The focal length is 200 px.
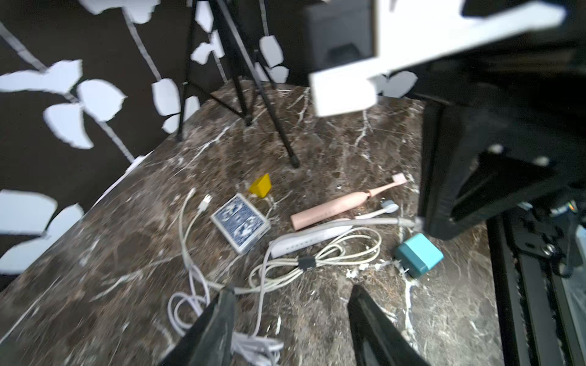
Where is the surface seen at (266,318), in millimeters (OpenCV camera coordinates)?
(-29, 179, 279)

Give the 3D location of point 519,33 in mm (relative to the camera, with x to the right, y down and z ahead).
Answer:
(84, -49, 74)

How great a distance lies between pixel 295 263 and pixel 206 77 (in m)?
0.62

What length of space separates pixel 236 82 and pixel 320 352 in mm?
469

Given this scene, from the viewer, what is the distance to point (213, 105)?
642 mm

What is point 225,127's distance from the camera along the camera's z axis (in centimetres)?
56.0

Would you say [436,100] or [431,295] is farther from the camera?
[431,295]

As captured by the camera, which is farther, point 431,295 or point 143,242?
point 143,242

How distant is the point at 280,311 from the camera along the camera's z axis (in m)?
0.28

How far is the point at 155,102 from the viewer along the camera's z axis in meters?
0.54

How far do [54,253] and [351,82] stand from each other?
572 mm

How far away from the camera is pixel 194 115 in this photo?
2.025ft

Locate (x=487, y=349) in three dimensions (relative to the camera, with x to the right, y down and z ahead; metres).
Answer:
(0.229, 0.184, 0.235)

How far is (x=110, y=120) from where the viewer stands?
0.46m

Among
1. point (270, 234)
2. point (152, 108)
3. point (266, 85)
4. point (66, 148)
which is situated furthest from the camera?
point (266, 85)

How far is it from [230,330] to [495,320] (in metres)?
0.34

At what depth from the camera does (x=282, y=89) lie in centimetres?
64.9

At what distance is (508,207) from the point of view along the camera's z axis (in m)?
0.11

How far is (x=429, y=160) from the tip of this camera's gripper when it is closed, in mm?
108

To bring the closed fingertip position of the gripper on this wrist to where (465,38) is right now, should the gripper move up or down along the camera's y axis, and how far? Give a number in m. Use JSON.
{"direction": "up", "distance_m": 0.099}

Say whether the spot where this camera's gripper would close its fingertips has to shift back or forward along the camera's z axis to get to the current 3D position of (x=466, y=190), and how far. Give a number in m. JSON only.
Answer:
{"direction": "forward", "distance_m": 0.035}

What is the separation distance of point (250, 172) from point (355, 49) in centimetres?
37.9

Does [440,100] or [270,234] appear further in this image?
[270,234]

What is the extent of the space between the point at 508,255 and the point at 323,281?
0.26 metres

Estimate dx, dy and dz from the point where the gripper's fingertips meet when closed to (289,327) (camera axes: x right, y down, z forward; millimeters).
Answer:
(2, 134, 175)

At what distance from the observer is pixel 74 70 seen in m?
0.39

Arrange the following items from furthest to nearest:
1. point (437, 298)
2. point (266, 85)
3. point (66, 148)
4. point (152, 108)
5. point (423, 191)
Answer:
point (266, 85) > point (152, 108) > point (66, 148) > point (437, 298) > point (423, 191)
